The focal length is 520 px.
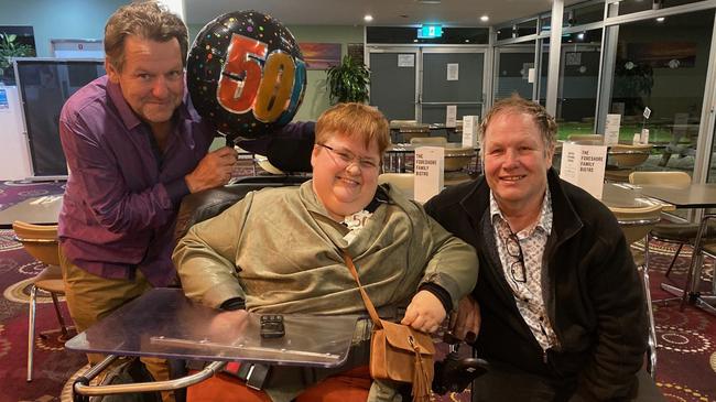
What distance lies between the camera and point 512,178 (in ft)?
4.83

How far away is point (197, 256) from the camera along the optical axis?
1.40 meters

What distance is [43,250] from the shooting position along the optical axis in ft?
8.07

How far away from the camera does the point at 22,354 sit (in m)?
3.01

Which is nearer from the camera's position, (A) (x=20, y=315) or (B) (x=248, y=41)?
(B) (x=248, y=41)

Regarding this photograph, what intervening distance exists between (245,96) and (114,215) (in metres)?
0.50

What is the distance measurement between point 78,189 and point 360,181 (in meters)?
0.84

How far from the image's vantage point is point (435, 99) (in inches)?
459

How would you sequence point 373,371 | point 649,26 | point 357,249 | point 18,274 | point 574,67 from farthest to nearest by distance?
point 574,67
point 649,26
point 18,274
point 357,249
point 373,371

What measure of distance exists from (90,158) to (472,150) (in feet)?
13.8

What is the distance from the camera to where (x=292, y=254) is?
142 centimetres

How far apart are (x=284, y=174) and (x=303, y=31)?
990 centimetres

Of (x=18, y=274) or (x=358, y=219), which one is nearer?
(x=358, y=219)

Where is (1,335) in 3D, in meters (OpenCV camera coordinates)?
(-2.22, 0.84, 3.24)

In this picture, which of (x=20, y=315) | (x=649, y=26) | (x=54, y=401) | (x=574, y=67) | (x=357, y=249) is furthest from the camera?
(x=574, y=67)

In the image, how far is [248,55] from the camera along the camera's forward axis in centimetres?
150

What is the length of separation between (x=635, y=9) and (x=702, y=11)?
3.99ft

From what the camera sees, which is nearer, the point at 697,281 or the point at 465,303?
the point at 465,303

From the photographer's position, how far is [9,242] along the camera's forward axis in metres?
5.21

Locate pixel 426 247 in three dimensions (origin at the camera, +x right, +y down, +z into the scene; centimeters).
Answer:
(20, 13, 151)

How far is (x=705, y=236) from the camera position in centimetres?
340

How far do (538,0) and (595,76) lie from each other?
1.46 meters

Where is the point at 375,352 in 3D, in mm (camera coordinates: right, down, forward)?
(40, 352, 1204)
